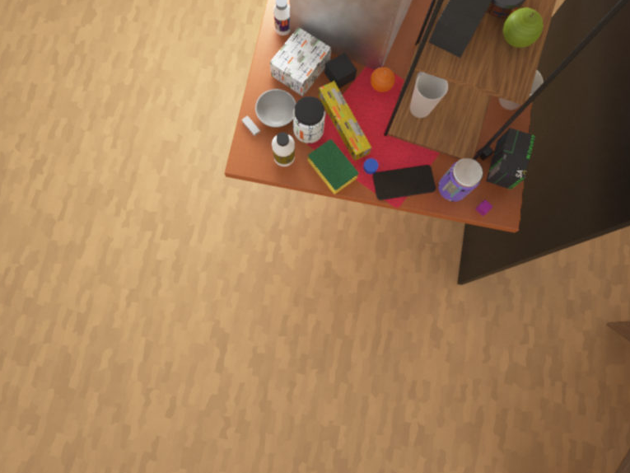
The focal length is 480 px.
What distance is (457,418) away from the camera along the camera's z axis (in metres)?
1.89

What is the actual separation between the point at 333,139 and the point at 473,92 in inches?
15.21

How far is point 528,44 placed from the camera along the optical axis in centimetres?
90.6

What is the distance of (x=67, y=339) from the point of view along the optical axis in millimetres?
1911

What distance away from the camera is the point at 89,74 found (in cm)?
216.4

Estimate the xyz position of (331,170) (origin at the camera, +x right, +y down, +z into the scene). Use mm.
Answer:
(40, -162, 1163)

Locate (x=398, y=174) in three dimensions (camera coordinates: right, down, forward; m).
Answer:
(0.208, -0.155, 1.195)

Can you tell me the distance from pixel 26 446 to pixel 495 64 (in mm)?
2053

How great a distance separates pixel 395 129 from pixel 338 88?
0.18m

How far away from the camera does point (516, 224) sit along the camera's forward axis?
118.5 centimetres

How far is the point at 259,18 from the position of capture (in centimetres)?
225.1

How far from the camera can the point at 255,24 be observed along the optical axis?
2.24 meters

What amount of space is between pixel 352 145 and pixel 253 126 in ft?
0.85

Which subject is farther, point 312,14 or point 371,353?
point 371,353

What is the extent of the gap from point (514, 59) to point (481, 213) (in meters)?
0.38

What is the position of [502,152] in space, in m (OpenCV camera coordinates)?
(0.449, -0.200, 1.144)

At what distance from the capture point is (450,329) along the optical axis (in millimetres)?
1964

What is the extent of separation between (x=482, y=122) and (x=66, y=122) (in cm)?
178.2

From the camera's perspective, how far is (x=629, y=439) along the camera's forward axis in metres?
1.89

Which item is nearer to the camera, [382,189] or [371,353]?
[382,189]

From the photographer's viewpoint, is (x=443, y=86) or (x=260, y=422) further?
(x=260, y=422)
